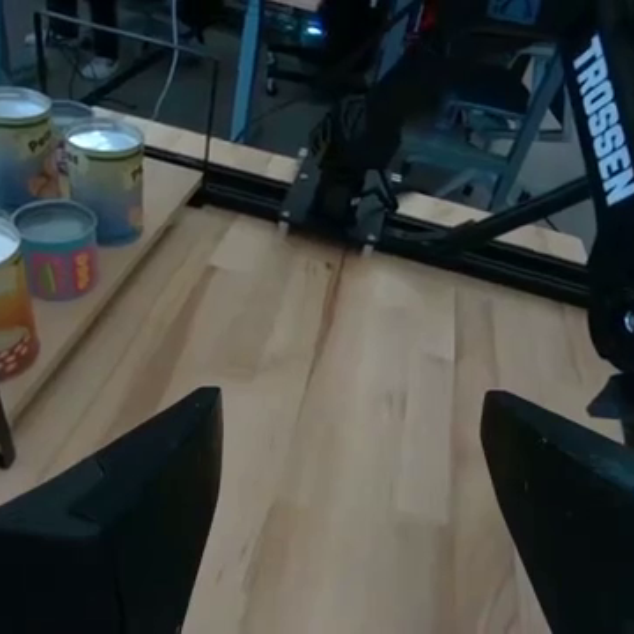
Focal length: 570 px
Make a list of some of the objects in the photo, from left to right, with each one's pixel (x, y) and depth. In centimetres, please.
- pink and teal can: [58, 245], 44.9 cm
- corn can: [106, 157], 48.2 cm
- wooden board: [247, 159], 82.4 cm

